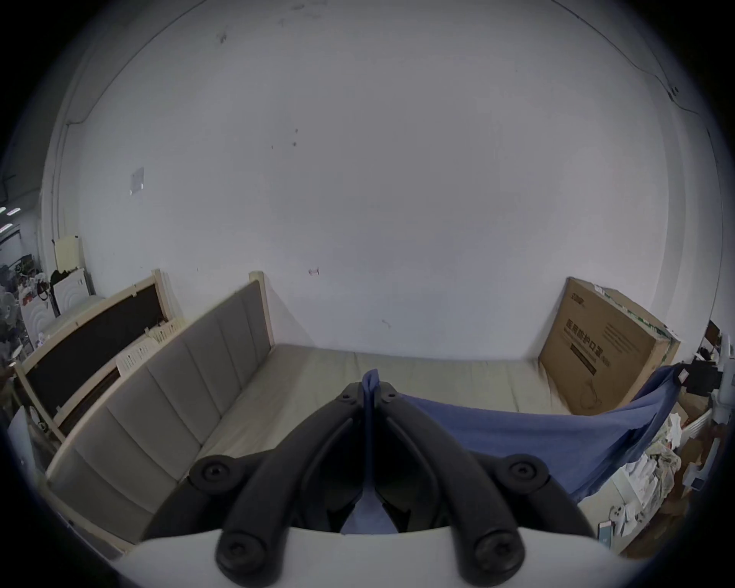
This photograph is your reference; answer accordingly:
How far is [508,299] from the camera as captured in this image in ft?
2.893

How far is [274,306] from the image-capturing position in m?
1.005

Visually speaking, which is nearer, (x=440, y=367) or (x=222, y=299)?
(x=222, y=299)

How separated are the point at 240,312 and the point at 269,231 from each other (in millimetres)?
368

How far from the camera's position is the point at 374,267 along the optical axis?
891mm

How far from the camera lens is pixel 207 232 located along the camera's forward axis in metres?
0.880

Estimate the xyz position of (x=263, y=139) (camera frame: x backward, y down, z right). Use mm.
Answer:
(-704, -665, -444)

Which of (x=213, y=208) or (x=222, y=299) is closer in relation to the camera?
(x=222, y=299)

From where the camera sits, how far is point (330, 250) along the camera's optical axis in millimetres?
880

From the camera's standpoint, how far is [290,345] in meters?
1.054

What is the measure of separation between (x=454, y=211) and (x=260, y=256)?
2.804ft

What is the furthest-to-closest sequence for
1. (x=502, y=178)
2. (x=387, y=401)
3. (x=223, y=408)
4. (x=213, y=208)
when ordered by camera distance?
(x=213, y=208) → (x=502, y=178) → (x=223, y=408) → (x=387, y=401)

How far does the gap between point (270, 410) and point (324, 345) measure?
0.444m

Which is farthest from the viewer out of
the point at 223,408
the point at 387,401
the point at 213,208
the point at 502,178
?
the point at 213,208

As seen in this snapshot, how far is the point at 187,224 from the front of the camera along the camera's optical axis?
86.6 centimetres

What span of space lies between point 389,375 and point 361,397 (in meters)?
0.866

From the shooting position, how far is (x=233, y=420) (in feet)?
1.987

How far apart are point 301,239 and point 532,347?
130.7 cm

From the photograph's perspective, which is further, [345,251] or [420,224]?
[345,251]

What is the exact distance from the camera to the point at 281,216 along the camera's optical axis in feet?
2.747

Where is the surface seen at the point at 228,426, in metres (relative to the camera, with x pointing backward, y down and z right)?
(-0.574, 0.465, -0.489)

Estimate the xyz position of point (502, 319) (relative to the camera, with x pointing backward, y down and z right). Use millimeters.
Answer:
(-921, 118, 652)

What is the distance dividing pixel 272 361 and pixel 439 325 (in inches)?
31.32
